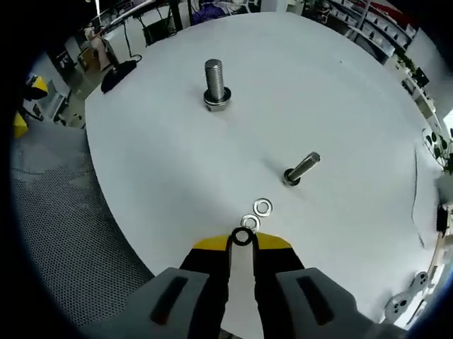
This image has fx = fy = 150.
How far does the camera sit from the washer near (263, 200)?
14.9 cm
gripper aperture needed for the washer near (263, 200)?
1.9 cm
